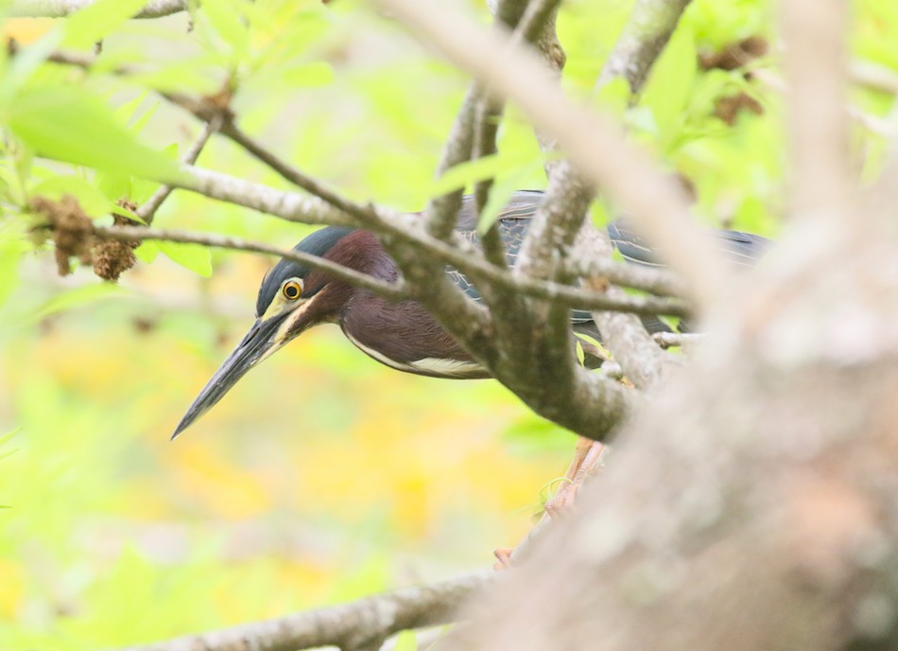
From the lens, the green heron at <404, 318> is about 65 cm away.
